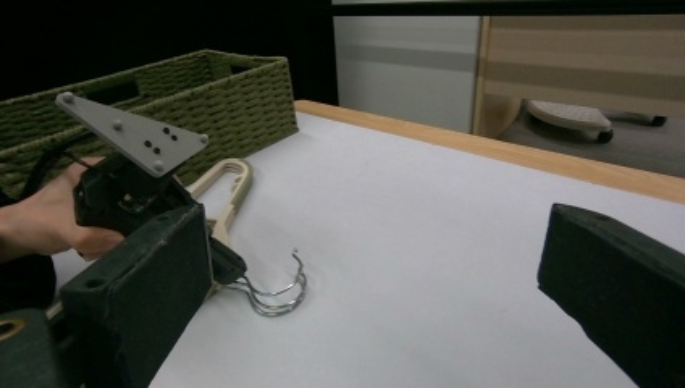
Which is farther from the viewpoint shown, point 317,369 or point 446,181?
point 446,181

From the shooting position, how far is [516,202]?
1.231 feet

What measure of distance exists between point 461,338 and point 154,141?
0.257 meters

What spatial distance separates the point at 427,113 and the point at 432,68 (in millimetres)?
209

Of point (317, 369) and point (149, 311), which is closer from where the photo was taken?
point (149, 311)

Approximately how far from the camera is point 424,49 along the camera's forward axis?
151.7cm

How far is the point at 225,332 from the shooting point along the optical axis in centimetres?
27.9

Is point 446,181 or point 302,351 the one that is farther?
point 446,181

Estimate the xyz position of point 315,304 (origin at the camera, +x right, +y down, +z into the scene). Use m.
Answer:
(-0.022, 0.093, 0.293)

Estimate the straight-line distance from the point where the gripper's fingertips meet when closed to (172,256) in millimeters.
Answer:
59

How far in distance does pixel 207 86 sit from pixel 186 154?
245 mm

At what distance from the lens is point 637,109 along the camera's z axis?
1170mm

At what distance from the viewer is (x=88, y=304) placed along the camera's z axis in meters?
0.056

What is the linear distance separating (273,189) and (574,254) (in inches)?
15.69

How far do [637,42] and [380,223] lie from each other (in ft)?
4.083

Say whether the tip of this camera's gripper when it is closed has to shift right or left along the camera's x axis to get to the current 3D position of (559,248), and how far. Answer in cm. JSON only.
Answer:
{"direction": "right", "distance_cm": 4.5}

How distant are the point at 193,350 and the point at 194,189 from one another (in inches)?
9.35

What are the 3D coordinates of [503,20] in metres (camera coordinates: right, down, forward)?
(0.603, -0.649, 1.303)

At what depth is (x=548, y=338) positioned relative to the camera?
0.803 feet

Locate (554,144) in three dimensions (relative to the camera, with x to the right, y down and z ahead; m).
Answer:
(1.024, -0.236, 1.678)

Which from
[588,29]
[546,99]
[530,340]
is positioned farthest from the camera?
[546,99]

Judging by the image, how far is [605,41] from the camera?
44.90 inches

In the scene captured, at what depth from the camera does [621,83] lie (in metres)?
1.164

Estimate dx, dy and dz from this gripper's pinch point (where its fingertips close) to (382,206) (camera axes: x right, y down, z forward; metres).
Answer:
(0.037, 0.007, 0.285)

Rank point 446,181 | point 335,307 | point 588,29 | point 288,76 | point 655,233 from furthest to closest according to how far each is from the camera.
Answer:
1. point 588,29
2. point 288,76
3. point 446,181
4. point 655,233
5. point 335,307

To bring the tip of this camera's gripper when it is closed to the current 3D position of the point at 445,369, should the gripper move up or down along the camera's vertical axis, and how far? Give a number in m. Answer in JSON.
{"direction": "down", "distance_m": 0.112}

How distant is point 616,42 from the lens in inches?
44.22
